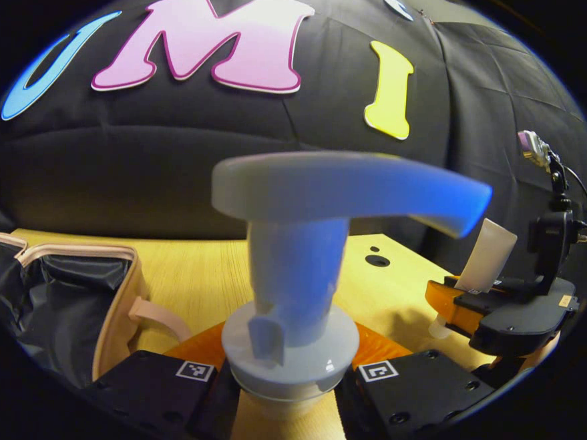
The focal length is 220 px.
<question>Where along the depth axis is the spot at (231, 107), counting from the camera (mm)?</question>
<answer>I'd say 285 mm.</answer>
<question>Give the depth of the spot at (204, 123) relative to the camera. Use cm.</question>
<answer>The spot at (204, 123) sits about 28.1 cm away.</answer>
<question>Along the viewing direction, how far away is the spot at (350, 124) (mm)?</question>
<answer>It's 371 mm away.</answer>
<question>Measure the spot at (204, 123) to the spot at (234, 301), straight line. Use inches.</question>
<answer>That's roughly 11.8 in.</answer>
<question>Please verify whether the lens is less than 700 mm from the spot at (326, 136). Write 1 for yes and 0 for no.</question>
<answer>1</answer>
